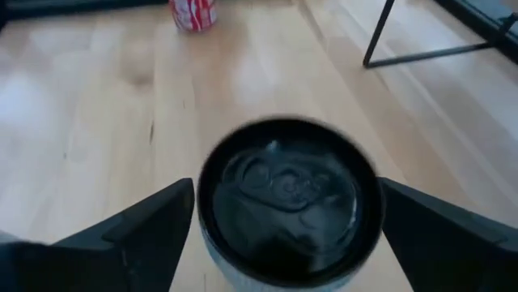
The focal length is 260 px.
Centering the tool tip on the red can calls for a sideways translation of 108 millimetres to the left.
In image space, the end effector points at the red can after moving up.
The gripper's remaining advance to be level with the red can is 326 millimetres.
